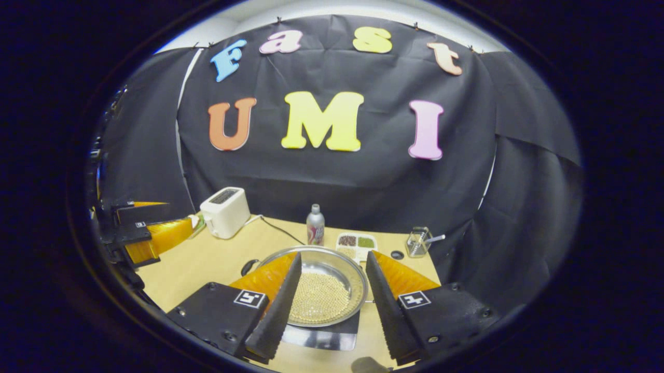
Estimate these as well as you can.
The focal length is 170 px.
Does the table located at [218, 256] appear closer to the camera than the toaster located at [225, 211] in this picture?
A) No
B) Yes
Answer: B)
What is the distance between the camera and the surface at [329, 241]?
A) 0.659 metres
B) 0.303 metres
C) 1.433 metres
D) 0.139 metres
Answer: A)
I'm trying to tell which is farther from the camera, the pot located at [324, 290] or the bottle located at [315, 224].
A) the bottle
B) the pot
Answer: A)
How far off is the surface at [407, 199] from whoever took this picture?
A) 0.751 metres
B) 1.293 metres
Answer: A)
Of the surface at [396, 230] and the surface at [347, 151], which sits deeper in the scene?
A) the surface at [347, 151]
B) the surface at [396, 230]
Answer: B)
What's the range from the camera to the surface at [248, 127]?
A) 1.112 metres
B) 0.685 metres
Answer: B)
Quick check: how far is the bottle located at [315, 224] from the pot located at [324, 290]?
A) 0.125 metres
B) 0.257 metres
C) 0.526 metres
Answer: B)
What's the depth to the surface at [309, 174]?
A) 2.173 metres
B) 0.450 metres
C) 1.286 metres
D) 0.761 metres
Answer: D)
